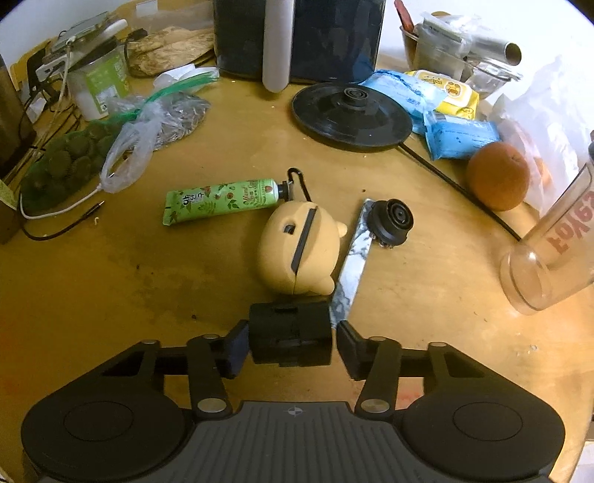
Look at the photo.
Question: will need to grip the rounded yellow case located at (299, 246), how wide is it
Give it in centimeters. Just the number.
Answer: 5.1

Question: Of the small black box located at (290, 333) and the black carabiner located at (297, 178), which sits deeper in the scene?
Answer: black carabiner

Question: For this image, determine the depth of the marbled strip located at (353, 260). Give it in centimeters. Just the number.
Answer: 20.8

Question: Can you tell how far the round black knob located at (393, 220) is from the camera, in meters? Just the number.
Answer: 0.208

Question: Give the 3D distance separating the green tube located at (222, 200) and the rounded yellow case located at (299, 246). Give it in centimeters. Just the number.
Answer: 8.6

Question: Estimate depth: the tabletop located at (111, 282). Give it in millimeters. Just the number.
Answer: 200

